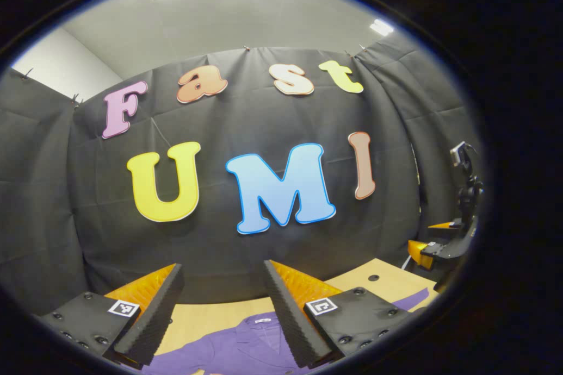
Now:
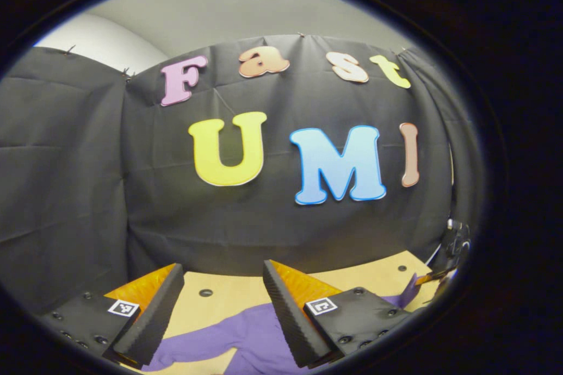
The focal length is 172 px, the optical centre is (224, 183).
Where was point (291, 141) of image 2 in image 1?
[228, 170]
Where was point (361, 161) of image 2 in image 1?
[304, 182]
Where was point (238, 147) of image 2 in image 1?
[174, 181]
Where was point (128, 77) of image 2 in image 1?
[76, 105]
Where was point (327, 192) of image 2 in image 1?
[270, 219]
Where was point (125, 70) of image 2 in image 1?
[74, 97]
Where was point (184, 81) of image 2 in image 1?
[123, 111]
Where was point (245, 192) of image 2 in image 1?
[187, 225]
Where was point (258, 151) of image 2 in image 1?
[193, 184]
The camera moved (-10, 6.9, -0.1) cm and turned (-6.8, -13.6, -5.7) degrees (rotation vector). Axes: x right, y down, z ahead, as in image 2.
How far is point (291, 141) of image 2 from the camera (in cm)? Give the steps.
Match in image 1: (228, 170)
Lens distortion: too large to triangulate
Depth by eye ≈ 68.2 cm
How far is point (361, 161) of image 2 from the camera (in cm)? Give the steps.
Match in image 1: (304, 182)
Lens distortion: too large to triangulate
Depth by eye ≈ 54.6 cm
